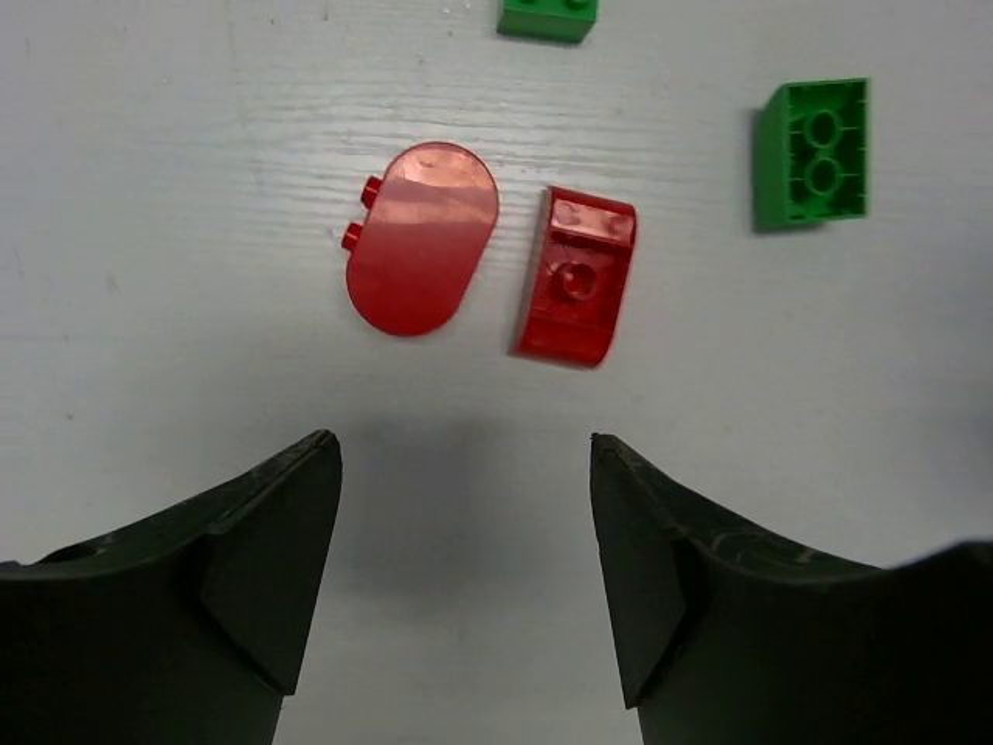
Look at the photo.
The sideways correction needed to align the end effector with the small green brick at (574, 27) is 3.5 cm right.
Measured along the approach axis, the fingertips are short of the small green brick at (574, 27) by 14.0 cm.
